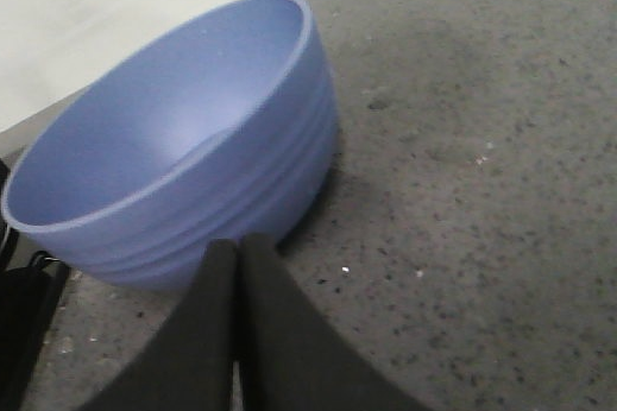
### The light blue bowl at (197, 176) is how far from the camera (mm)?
Somewhere near 176 millimeters.

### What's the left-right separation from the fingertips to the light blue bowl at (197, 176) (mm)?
Should be 13 millimeters left.

